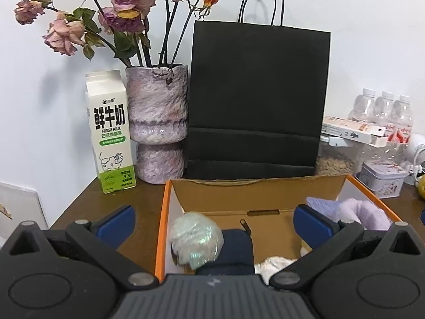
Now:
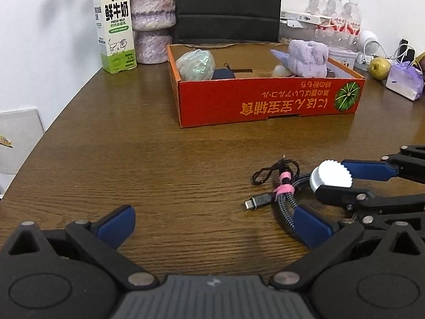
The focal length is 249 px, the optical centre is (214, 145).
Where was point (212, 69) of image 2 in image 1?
[218, 248]
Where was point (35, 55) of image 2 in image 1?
[34, 135]
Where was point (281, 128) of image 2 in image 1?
out of view
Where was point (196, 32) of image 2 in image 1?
[212, 151]
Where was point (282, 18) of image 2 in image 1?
[322, 134]
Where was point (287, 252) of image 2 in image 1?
out of view
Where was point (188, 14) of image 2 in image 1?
[203, 128]
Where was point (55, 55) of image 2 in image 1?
[54, 142]
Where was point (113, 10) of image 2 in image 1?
[105, 116]
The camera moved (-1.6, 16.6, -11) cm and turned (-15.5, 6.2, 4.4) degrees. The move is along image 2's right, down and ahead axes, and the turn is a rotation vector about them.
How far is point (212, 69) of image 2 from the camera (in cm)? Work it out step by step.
In image 1: (218, 248)
Lens distortion: too large to triangulate
Depth ≈ 39.3 cm
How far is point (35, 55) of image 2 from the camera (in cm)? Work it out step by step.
In image 1: (34, 135)
Lens distortion: too large to triangulate
Depth ≈ 64.3 cm
